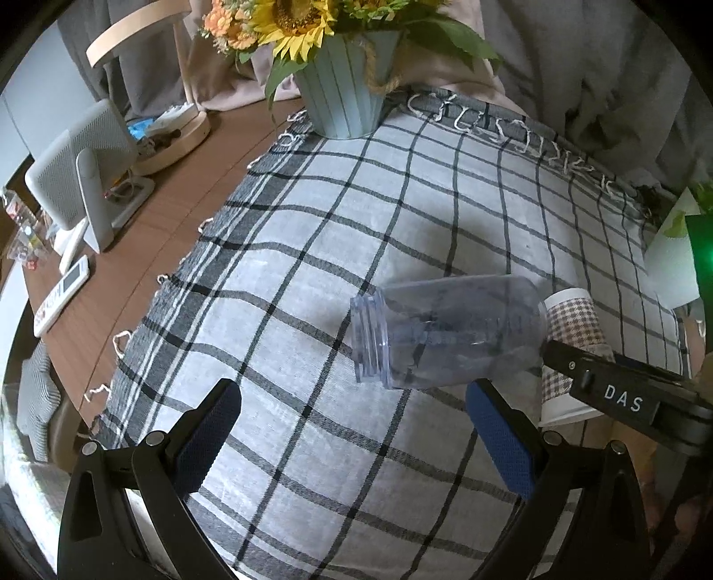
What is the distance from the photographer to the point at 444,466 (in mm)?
156

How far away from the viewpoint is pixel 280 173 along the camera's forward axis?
28.3 centimetres

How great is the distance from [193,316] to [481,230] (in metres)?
0.280

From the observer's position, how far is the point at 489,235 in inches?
9.47

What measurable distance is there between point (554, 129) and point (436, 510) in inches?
19.65

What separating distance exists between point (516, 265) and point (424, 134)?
22.7 centimetres

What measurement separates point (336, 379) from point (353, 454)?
0.176 ft

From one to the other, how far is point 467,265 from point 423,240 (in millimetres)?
45

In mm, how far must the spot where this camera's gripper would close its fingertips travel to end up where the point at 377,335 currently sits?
24

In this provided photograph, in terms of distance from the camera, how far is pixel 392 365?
141mm

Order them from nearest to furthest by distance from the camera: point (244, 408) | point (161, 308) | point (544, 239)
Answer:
point (244, 408) < point (161, 308) < point (544, 239)

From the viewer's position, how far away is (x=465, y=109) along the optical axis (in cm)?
30.7

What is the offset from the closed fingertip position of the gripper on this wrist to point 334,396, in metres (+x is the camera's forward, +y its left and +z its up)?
(0.051, 0.013, -0.029)

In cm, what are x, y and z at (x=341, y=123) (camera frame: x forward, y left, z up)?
(29.2, 1.6, 22.6)

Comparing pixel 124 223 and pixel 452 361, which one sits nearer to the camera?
pixel 452 361

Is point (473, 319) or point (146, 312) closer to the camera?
point (473, 319)

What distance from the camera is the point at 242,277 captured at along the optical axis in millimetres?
223

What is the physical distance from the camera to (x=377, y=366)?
14.2 cm

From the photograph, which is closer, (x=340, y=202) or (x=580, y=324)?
(x=580, y=324)

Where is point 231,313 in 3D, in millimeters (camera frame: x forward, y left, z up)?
(209, 100, -9)

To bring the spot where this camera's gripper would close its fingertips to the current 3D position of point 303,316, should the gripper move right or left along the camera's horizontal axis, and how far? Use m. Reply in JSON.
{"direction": "left", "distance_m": 0.038}

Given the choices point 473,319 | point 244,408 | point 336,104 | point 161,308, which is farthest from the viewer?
point 336,104

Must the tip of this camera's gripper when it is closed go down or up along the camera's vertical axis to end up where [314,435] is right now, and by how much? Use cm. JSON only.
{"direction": "down", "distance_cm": 5.4}

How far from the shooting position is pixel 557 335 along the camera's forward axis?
5.87 inches

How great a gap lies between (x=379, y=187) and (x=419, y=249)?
3.46 inches

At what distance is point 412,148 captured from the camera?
30.4cm

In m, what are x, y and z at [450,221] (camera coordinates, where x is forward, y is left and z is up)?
(0.248, -0.094, 0.079)
